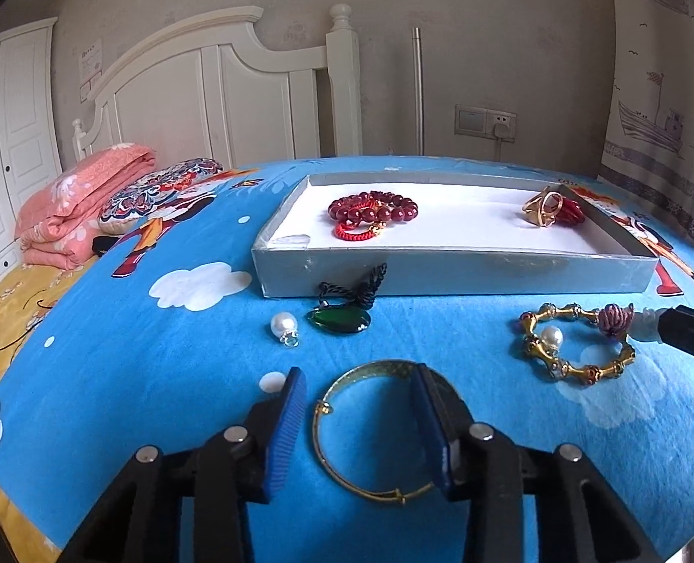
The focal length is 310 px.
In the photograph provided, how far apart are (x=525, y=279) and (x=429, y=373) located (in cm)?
10.6

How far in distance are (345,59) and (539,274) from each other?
0.785 meters

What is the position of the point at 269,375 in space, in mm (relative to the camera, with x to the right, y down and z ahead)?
(-37, 44, 138)

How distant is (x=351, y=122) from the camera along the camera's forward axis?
0.769 metres

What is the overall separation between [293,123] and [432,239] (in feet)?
2.534

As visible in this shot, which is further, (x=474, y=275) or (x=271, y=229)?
(x=271, y=229)

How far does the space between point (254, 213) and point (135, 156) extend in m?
1.002

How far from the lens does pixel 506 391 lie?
0.118m

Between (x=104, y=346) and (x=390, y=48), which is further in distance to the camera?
(x=390, y=48)

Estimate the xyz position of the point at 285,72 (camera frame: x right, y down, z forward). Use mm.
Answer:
(-182, -613, 740)

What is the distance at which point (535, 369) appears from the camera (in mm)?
126

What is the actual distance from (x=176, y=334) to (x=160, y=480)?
0.126 meters

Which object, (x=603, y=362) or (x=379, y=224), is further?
(x=379, y=224)

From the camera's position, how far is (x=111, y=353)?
0.153m

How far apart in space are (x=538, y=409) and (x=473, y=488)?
0.072 metres

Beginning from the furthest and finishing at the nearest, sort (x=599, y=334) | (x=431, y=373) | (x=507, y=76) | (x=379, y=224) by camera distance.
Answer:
(x=507, y=76) > (x=379, y=224) > (x=599, y=334) > (x=431, y=373)

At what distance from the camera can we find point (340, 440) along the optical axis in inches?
4.26

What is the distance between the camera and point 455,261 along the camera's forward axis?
0.530 ft

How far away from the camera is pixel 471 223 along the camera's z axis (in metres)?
0.255

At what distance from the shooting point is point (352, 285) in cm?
17.3

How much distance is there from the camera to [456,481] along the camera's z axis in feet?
0.195

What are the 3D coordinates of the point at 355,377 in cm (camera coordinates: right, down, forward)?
(0.3, 4.3, 13.4)

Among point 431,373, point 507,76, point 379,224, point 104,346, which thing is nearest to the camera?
point 431,373
